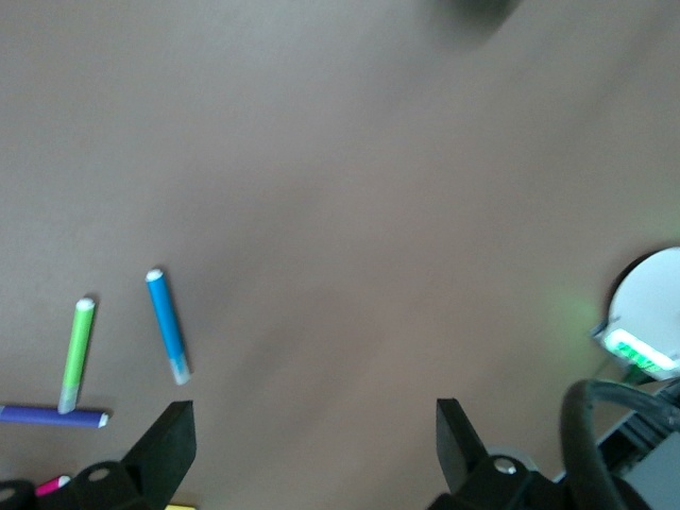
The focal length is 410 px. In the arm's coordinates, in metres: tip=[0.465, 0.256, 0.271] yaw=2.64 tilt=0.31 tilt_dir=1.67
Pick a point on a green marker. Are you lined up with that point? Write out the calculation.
Green marker: pixel (83, 316)
Going straight down, the gripper lands at: (279, 219)
Offset right in the picture ≈ -0.195 m
Offset up in the picture ≈ -0.079 m
Picture right, in the arm's axes = (cos(yaw), sin(yaw)) = (cos(2.64), sin(2.64)) = (-0.877, 0.481)
Picture up, in the arm's axes = (-sin(yaw), cos(yaw)) = (-0.481, -0.877)
Move = offset right × picture right + offset up × picture up = -0.195 × (-0.877, 0.481) + (-0.079) × (-0.481, -0.877) = (0.209, -0.025) m
New position = tip + move = (0.465, 0.256) + (0.209, -0.025) = (0.674, 0.231) m
Length of the move = √(0.209² + (-0.025)²) = 0.210 m
Lined up (within 0.02 m)? 0.210 ≥ 0.02, so no
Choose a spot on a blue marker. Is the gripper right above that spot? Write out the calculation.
Blue marker: pixel (156, 284)
Going straight down, the gripper lands at: (279, 219)
Offset right in the picture ≈ -0.123 m
Offset up in the picture ≈ -0.053 m
Picture right, in the arm's axes = (cos(yaw), sin(yaw)) = (cos(2.64), sin(2.64)) = (-0.877, 0.481)
Picture up, in the arm's axes = (-sin(yaw), cos(yaw)) = (-0.481, -0.877)
Move = offset right × picture right + offset up × picture up = -0.123 × (-0.877, 0.481) + (-0.053) × (-0.481, -0.877) = (0.133, -0.013) m
New position = tip + move = (0.465, 0.256) + (0.133, -0.013) = (0.598, 0.243) m
Length of the move = √(0.133² + (-0.013)²) = 0.134 m
Lined up (within 0.02 m)? 0.134 ≥ 0.02, so no
